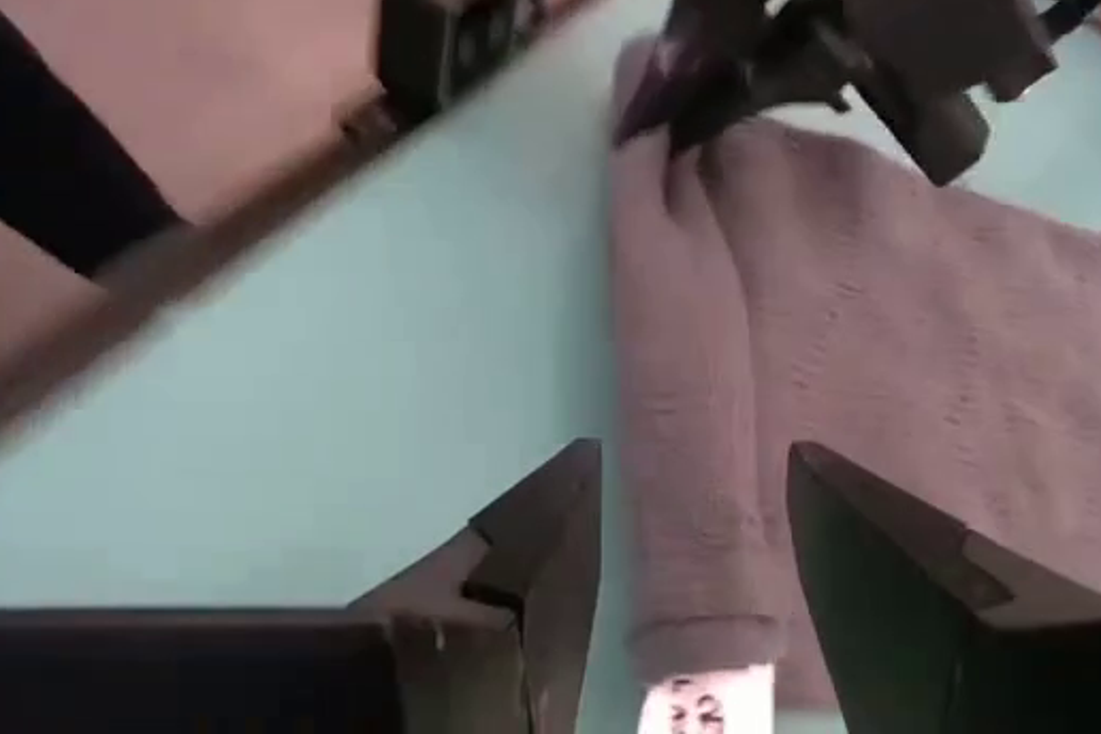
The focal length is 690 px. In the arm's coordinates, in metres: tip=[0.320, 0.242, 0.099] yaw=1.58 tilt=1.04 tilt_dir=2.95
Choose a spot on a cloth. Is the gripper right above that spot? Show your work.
Cloth: at (1050, 374)
Spot straight below the gripper: (546, 627)
Offset right in the image ~ 0.227 m
Offset up in the image ~ 0.132 m
Image right, in the arm's axes = (cos(yaw), sin(yaw)) = (cos(1.58), sin(1.58)) = (-0.009, 1.000)
Image up, in the arm's axes = (-sin(yaw), cos(yaw)) = (-1.000, -0.009)
Move = offset right * image right + offset up * image up = 0.227 * (-0.009, 1.000) + 0.132 * (-1.000, -0.009) = (-0.134, 0.226) m
New position = tip + move = (0.320, 0.242) + (-0.134, 0.226) = (0.186, 0.468) m
Length of the move = sqrt((-0.134)**2 + 0.226**2) = 0.263 m
Lined up (within 0.02 m)? 0.263 >= 0.02, so no
